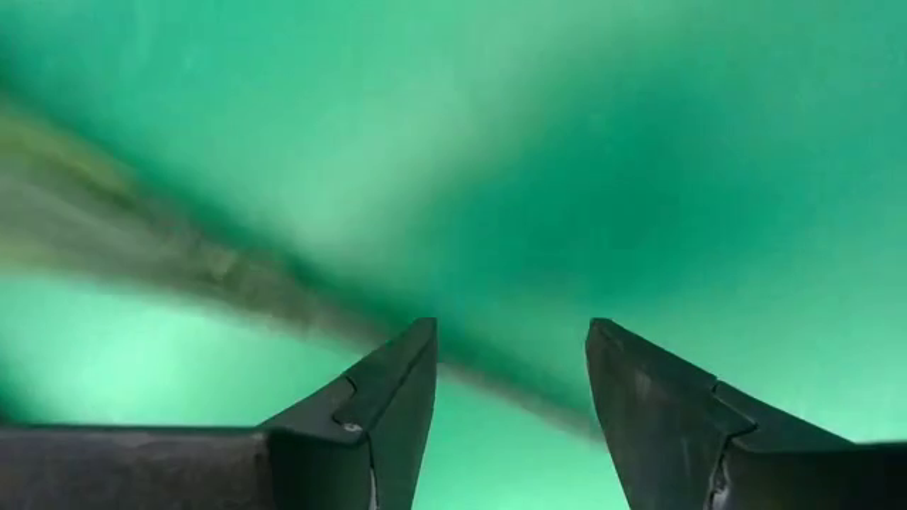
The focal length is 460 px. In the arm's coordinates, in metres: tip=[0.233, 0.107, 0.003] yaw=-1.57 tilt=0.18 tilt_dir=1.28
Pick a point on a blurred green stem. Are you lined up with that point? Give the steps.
Blurred green stem: pixel (213, 269)
Where the gripper would land: (504, 316)
Offset right in the image ≈ -0.086 m
Offset up in the image ≈ 0.008 m
Image right, in the arm's axes = (cos(yaw), sin(yaw)) = (cos(-1.57), sin(-1.57)) = (0.001, -1.000)
Image up, in the arm's axes = (-sin(yaw), cos(yaw)) = (1.000, 0.001)
Move = offset right × image right + offset up × image up = -0.086 × (0.001, -1.000) + 0.008 × (1.000, 0.001) = (0.008, 0.086) m
Target = tip + move = (0.233, 0.107) + (0.008, 0.086) = (0.241, 0.193) m
Length of the move = √(0.008² + 0.086²) = 0.086 m
Lined up (within 0.02 m)? 0.086 ≥ 0.02, so no
